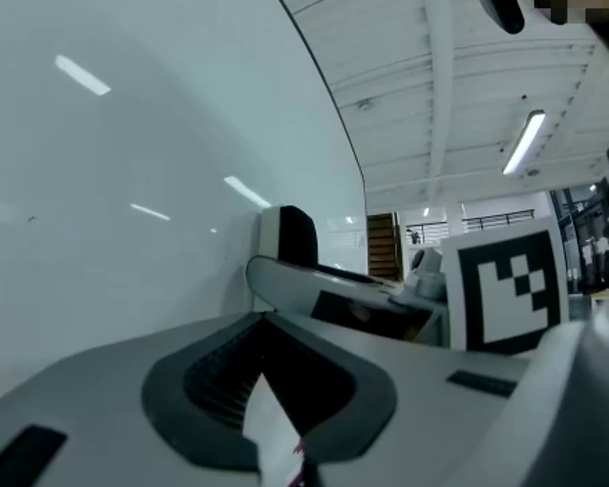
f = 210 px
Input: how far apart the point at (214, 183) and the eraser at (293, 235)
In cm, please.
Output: Approximately 8.0 centimeters.
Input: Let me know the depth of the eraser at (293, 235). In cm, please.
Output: Close to 17.9 centimeters.
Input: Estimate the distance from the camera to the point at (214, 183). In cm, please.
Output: It's roughly 12.6 centimeters from the lens.
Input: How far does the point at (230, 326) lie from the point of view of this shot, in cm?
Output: It's 8.9 centimeters away.
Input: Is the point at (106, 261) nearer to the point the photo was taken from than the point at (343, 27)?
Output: Yes.
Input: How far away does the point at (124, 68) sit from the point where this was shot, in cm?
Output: Looks like 5.9 centimeters.
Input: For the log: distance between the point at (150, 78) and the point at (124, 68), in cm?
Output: Approximately 1.7 centimeters.
